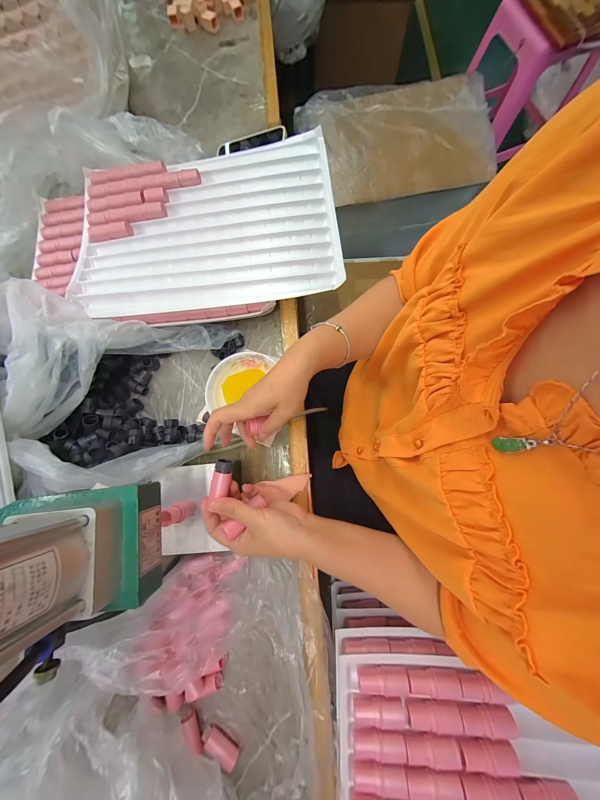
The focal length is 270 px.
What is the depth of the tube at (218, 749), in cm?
36.0
